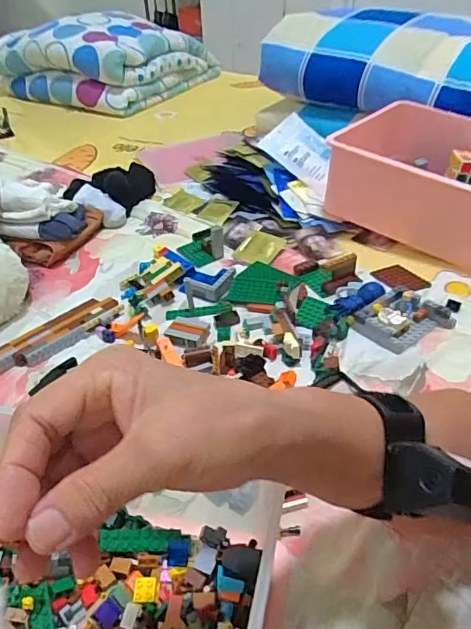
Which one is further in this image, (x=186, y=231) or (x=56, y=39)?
(x=56, y=39)

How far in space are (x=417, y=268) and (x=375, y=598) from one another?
1.464 feet

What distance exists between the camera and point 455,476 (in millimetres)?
226

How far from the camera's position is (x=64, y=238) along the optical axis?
0.73 meters

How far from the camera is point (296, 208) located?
2.464 feet

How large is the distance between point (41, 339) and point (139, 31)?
1.06 meters

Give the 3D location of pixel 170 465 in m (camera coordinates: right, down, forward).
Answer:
(-0.026, 0.059, 0.183)

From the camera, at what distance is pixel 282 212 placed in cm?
75.7

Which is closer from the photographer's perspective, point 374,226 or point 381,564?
point 381,564

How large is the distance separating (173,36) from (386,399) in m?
1.36

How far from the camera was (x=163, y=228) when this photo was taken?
2.629 feet

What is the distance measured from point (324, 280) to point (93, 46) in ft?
3.26

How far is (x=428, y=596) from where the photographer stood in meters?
0.34

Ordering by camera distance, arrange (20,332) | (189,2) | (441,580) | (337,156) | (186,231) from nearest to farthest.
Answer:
(441,580) → (20,332) → (337,156) → (186,231) → (189,2)

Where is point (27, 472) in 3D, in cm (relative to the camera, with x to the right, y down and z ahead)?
(-8.3, 6.3, 18.3)

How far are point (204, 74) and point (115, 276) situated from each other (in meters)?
1.01

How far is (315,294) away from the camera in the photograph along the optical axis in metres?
0.63

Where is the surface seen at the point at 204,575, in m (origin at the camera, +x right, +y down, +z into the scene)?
(-0.023, 0.193, 0.340)

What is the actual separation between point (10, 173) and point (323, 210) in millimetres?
687

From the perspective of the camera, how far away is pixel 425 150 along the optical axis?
782 millimetres

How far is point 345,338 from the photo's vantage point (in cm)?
55.7

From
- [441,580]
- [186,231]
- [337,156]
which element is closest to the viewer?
[441,580]

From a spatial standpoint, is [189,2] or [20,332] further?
[189,2]
